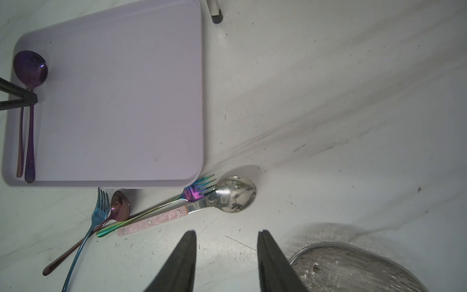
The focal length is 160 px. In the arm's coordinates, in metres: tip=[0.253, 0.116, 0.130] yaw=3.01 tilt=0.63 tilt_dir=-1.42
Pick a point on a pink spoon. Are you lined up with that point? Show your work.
Pink spoon: at (234, 193)
Spot straight below the gripper: (245, 206)
Gap right in the image ≈ -0.011 m
Gap up in the image ≈ 0.014 m
Image right, in the arm's axes = (cos(yaw), sin(yaw)) = (cos(3.01), sin(3.01)) = (-0.991, 0.131)
Image up, in the arm's axes = (-sin(yaw), cos(yaw)) = (-0.131, -0.991)
Move = gap right · image right + gap up · image up = -0.011 · (-0.991, 0.131) + 0.014 · (-0.131, -0.991) = (0.009, -0.015) m
Goal = tip + move = (0.253, 0.116) + (0.009, -0.015) = (0.262, 0.101) m
Length of the move = √(0.009² + (-0.015)²) = 0.017 m
Lined up (within 0.02 m)? 0.017 < 0.02, so yes
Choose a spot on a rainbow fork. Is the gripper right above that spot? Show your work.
Rainbow fork: at (194, 193)
Spot straight below the gripper: (245, 206)
Gap right in the image ≈ -0.070 m
Gap up in the image ≈ 0.009 m
Image right, in the arm's axes = (cos(yaw), sin(yaw)) = (cos(3.01), sin(3.01)) = (-0.991, 0.131)
Image up, in the arm's axes = (-sin(yaw), cos(yaw)) = (-0.131, -0.991)
Move = gap right · image right + gap up · image up = -0.070 · (-0.991, 0.131) + 0.009 · (-0.131, -0.991) = (0.068, -0.018) m
Goal = tip + move = (0.253, 0.116) + (0.068, -0.018) = (0.321, 0.098) m
Length of the move = √(0.068² + (-0.018)²) = 0.070 m
Lined up (within 0.02 m)? 0.070 ≥ 0.02, so no
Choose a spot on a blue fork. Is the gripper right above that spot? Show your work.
Blue fork: at (98, 214)
Spot straight below the gripper: (245, 206)
Gap right in the image ≈ -0.221 m
Gap up in the image ≈ -0.026 m
Image right, in the arm's axes = (cos(yaw), sin(yaw)) = (cos(3.01), sin(3.01)) = (-0.991, 0.131)
Image up, in the arm's axes = (-sin(yaw), cos(yaw)) = (-0.131, -0.991)
Move = gap right · image right + gap up · image up = -0.221 · (-0.991, 0.131) + (-0.026) · (-0.131, -0.991) = (0.222, -0.003) m
Goal = tip + move = (0.253, 0.116) + (0.222, -0.003) = (0.475, 0.113) m
Length of the move = √(0.222² + (-0.003)²) = 0.222 m
Lined up (within 0.02 m)? 0.222 ≥ 0.02, so no
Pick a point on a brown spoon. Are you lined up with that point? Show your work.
Brown spoon: at (120, 205)
Spot straight below the gripper: (245, 206)
Gap right in the image ≈ -0.177 m
Gap up in the image ≈ -0.010 m
Image right, in the arm's axes = (cos(yaw), sin(yaw)) = (cos(3.01), sin(3.01)) = (-0.991, 0.131)
Image up, in the arm's axes = (-sin(yaw), cos(yaw)) = (-0.131, -0.991)
Move = gap right · image right + gap up · image up = -0.177 · (-0.991, 0.131) + (-0.010) · (-0.131, -0.991) = (0.177, -0.013) m
Goal = tip + move = (0.253, 0.116) + (0.177, -0.013) = (0.430, 0.103) m
Length of the move = √(0.177² + (-0.013)²) = 0.177 m
Lined up (within 0.02 m)? 0.177 ≥ 0.02, so no
